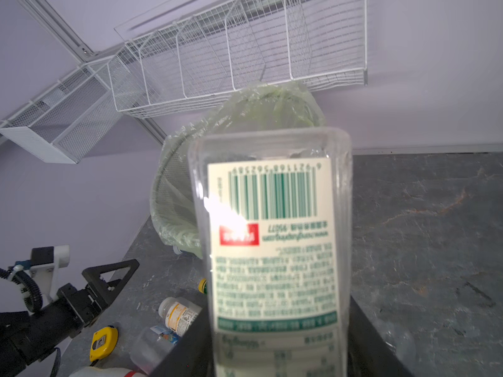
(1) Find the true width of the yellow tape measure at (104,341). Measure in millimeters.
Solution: The yellow tape measure at (104,341): about 57 millimeters.
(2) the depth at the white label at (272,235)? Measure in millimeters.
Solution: 58 millimeters or so.
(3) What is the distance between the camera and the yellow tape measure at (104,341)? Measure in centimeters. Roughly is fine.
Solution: It's roughly 50 centimeters from the lens.
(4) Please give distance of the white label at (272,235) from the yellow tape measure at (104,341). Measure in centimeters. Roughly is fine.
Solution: Looks like 69 centimeters.
